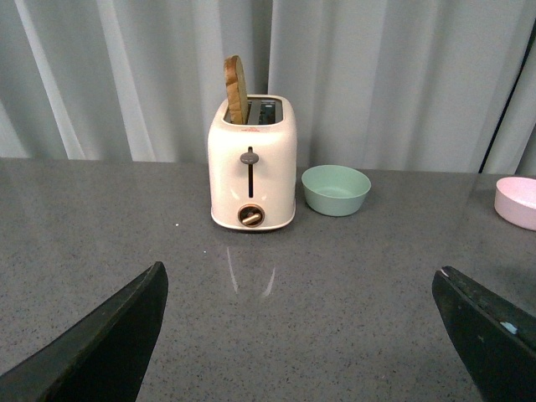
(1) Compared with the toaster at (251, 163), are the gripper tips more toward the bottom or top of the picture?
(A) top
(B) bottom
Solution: (B) bottom
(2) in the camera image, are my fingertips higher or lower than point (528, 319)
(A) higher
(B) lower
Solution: (A) higher
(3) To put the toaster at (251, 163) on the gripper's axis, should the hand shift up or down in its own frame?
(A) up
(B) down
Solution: (B) down
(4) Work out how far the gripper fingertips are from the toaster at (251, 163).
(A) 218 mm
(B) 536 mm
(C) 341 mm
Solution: (C) 341 mm
